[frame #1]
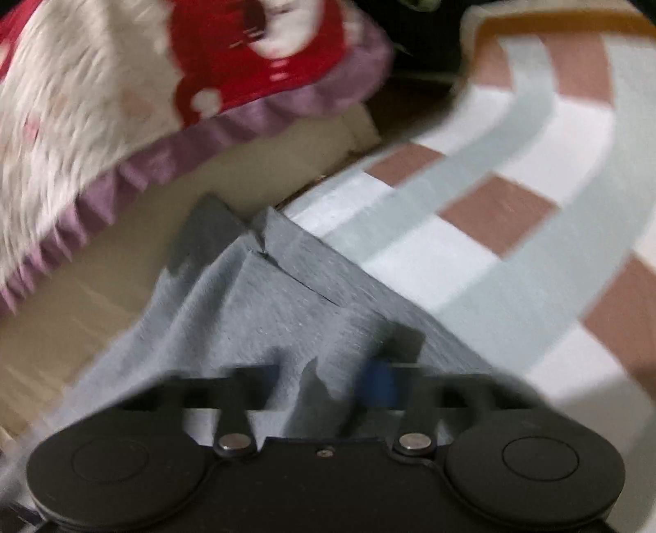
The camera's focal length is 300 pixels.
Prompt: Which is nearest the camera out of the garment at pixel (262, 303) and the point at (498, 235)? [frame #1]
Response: The point at (498, 235) is nearer the lens.

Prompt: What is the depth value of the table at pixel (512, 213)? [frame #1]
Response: Maybe 7.3 inches.

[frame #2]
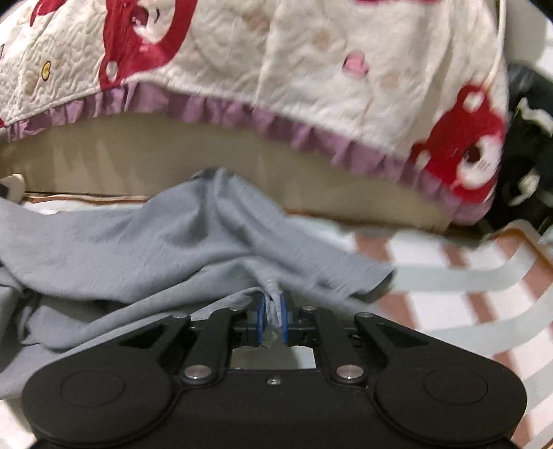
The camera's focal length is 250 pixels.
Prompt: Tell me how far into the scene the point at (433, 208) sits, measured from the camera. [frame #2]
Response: Around 18.3 inches.

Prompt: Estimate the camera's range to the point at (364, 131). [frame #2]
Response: It's 13.0 inches away.

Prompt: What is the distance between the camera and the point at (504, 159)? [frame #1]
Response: It's 8.7 inches away.

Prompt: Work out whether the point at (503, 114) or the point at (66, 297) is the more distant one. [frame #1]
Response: The point at (66, 297) is farther.

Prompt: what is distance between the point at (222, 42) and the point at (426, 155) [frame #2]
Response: That's roughly 15.2 inches.

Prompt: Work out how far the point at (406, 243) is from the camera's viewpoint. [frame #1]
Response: Around 8.6 inches.

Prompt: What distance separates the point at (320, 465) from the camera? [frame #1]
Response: Its depth is about 2.0 inches.

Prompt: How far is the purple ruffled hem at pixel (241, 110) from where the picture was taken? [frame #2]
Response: Maybe 14.0 inches.

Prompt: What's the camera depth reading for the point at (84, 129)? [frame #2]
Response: 14.7 inches.

